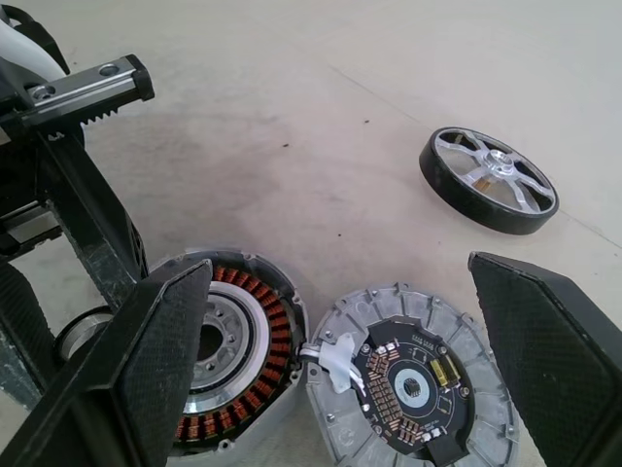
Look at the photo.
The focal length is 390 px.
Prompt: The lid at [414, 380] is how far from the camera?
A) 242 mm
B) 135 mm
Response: B) 135 mm

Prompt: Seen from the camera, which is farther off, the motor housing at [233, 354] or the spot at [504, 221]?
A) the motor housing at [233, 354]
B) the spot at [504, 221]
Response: B) the spot at [504, 221]

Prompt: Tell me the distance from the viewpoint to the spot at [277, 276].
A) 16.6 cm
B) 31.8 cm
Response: A) 16.6 cm

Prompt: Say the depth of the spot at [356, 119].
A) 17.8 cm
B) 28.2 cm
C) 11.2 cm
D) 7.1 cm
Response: B) 28.2 cm

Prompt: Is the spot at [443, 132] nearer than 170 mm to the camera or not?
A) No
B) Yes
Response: A) No

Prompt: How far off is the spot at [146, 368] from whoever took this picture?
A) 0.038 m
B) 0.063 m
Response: B) 0.063 m

